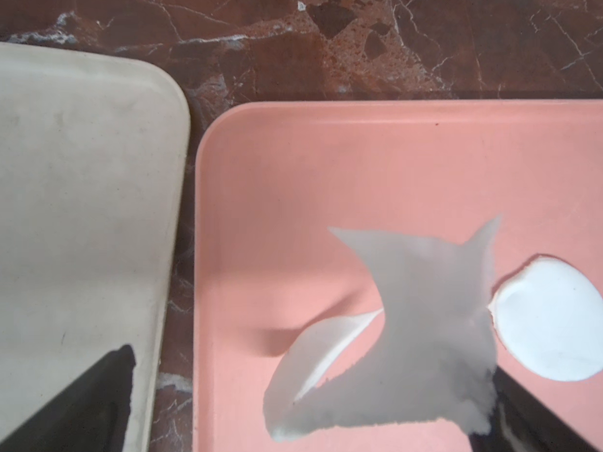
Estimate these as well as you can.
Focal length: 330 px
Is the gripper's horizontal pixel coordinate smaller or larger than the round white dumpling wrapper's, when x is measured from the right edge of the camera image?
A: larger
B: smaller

A: larger

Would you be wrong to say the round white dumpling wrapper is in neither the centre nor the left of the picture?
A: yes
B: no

B: no

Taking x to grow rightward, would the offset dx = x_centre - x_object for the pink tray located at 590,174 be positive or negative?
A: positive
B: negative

B: negative

